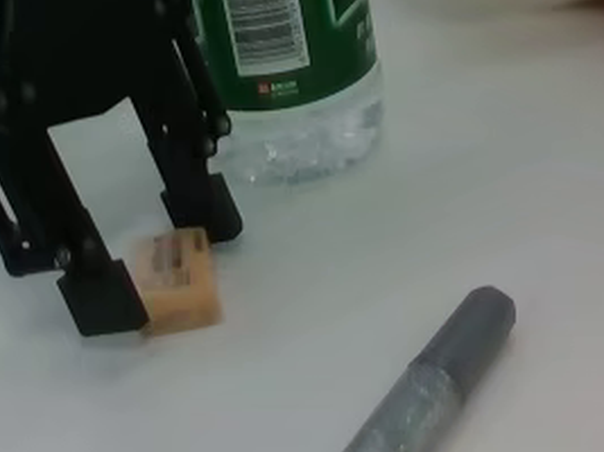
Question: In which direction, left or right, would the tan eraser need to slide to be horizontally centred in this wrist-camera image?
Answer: right

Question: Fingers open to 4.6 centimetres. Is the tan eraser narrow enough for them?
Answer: Yes

